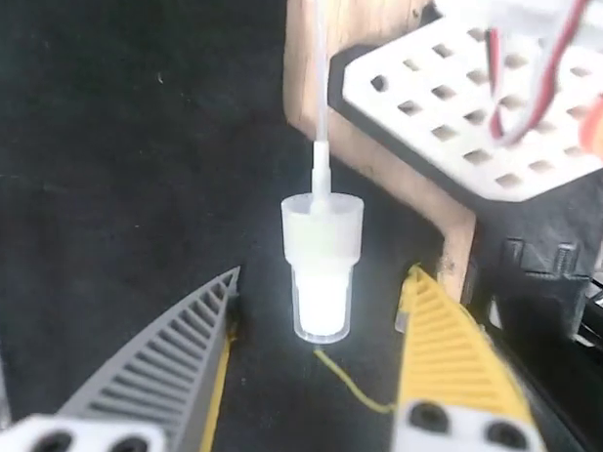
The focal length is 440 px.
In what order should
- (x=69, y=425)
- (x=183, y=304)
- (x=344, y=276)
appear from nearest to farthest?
(x=69, y=425) < (x=183, y=304) < (x=344, y=276)

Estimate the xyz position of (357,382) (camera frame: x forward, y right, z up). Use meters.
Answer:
(0.158, 0.020, -0.055)

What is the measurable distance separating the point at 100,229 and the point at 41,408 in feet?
0.25

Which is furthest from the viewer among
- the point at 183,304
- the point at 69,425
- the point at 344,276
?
the point at 344,276

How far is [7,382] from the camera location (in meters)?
0.17

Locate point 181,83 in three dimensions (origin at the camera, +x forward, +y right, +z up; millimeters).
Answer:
(139, -38, 45)

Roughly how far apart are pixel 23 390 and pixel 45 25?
129 millimetres

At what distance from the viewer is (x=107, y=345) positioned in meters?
0.16

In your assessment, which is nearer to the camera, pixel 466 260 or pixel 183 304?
pixel 183 304

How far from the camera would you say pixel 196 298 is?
4.51 inches

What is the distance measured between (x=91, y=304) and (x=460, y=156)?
0.13 meters

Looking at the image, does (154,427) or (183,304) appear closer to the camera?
(154,427)

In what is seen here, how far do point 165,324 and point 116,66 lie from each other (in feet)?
0.28

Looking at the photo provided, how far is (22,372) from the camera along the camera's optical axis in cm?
16.4

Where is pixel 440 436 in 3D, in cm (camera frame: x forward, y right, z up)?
(7.4, 2.3, -3.5)

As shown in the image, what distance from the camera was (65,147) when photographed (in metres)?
0.14

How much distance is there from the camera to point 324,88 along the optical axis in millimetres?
138

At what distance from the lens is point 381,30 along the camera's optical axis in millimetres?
134

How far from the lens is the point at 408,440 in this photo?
7.3cm

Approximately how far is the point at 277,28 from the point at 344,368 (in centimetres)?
11.4

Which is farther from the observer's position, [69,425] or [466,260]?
[466,260]

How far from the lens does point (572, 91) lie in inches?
5.02

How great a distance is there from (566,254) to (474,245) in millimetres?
28
